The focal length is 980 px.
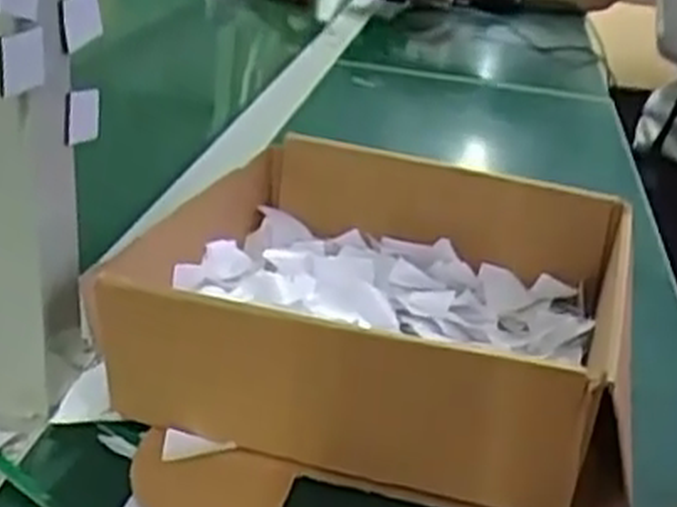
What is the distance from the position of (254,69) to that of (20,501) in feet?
4.01

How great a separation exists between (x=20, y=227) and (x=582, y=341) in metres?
0.26

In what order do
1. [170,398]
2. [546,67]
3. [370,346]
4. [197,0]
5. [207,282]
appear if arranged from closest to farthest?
[370,346], [170,398], [207,282], [546,67], [197,0]

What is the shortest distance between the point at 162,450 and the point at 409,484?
0.10 m

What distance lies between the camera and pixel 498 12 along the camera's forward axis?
1378 millimetres

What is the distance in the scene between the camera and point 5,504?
37.4 cm

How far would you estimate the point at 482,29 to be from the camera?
4.153 feet

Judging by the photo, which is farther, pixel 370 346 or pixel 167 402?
pixel 167 402

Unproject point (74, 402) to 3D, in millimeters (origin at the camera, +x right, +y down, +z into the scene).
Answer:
(-112, 63, 422)

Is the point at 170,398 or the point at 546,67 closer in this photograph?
the point at 170,398

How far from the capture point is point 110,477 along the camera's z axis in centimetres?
38.5

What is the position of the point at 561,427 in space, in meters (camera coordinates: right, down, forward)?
(0.083, 0.065, 0.357)

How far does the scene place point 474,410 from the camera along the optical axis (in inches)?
14.33

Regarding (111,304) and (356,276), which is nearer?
(111,304)

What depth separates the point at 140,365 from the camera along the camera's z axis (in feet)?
1.31

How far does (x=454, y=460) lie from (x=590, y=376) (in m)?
0.07

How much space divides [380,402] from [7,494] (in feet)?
0.48

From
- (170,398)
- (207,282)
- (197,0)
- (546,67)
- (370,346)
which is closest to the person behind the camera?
(370,346)

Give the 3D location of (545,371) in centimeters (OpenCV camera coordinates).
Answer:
(7.5, 4.3, 35.2)

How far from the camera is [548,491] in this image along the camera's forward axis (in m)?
0.37

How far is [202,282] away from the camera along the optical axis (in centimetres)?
48.4

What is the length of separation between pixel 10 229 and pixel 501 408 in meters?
0.20

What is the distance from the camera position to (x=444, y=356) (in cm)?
35.7
